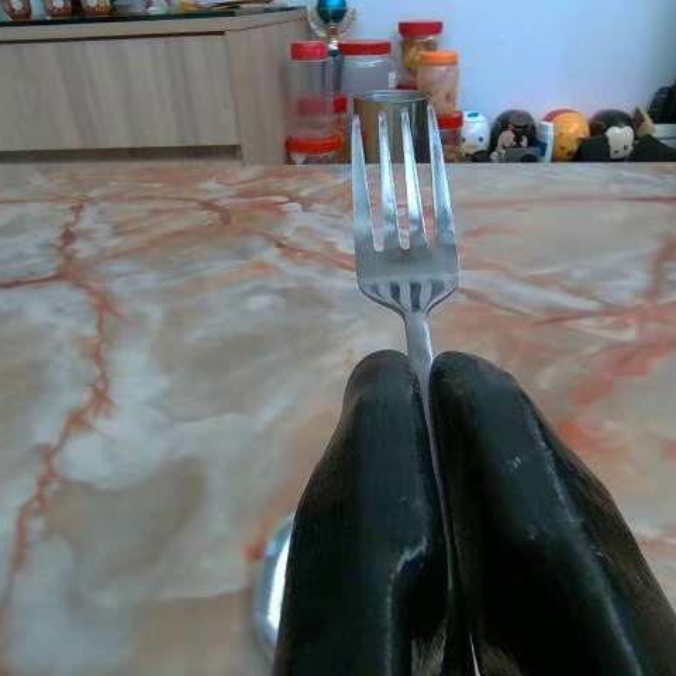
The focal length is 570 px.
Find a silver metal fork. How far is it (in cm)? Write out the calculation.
Location: (410, 280)
Edge pixels: (358, 274), (457, 262)
Apparent size = √((457 - 358)² + (274 - 262)²) = 100 px
Real size ≈ 2.3 cm
Depth = focal length × real size / apparent size = 570 × 2.3 / 100 = 13.1 cm
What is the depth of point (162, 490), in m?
0.252
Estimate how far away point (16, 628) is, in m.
0.198
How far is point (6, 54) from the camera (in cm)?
83.0
